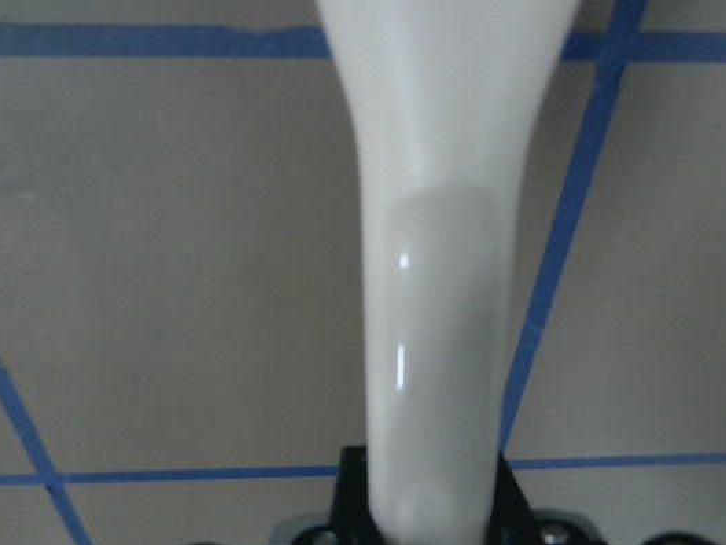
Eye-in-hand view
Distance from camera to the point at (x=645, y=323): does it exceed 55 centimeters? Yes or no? No
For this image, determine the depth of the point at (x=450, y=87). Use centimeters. Around 10.7 centimeters
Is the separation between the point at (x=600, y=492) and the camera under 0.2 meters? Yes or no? No
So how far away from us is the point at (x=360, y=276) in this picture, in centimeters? Around 25.9 centimeters
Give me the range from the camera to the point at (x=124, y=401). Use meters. Around 0.305 meters
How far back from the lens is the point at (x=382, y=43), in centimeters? Around 10.9 centimeters
